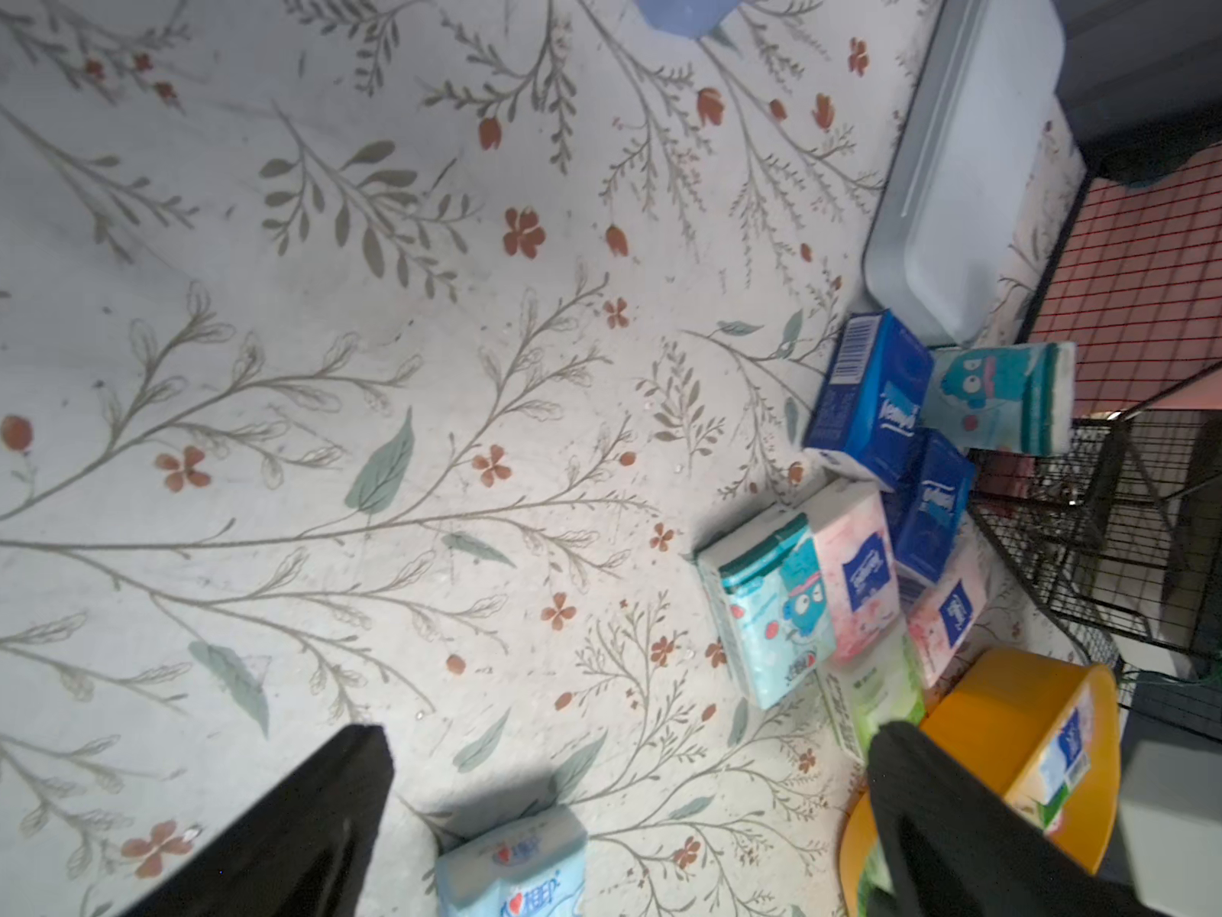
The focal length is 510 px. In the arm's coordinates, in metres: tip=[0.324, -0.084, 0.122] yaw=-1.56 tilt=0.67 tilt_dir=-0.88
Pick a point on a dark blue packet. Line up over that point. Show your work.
Dark blue packet: pixel (877, 406)
Going straight down, the gripper lands at: (463, 589)
Gap right in the picture ≈ 0.194 m
Gap up in the picture ≈ 0.063 m
Picture right, in the arm's axes = (cos(yaw), sin(yaw)) = (cos(-1.56), sin(-1.56)) = (0.011, -1.000)
Picture up, in the arm's axes = (-sin(yaw), cos(yaw)) = (1.000, 0.011)
Move = gap right × picture right + gap up × picture up = 0.194 × (0.011, -1.000) + 0.063 × (1.000, 0.011) = (0.065, -0.193) m
Goal = tip + move = (0.324, -0.084) + (0.065, -0.193) = (0.389, -0.277) m
Distance to move = √(0.065² + (-0.193)²) = 0.204 m
Lined up to begin with (within 0.02 m)? 0.204 ≥ 0.02, so no
